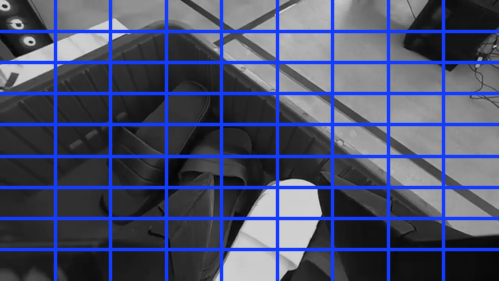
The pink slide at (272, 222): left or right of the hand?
Right.
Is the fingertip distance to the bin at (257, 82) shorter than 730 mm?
Yes.
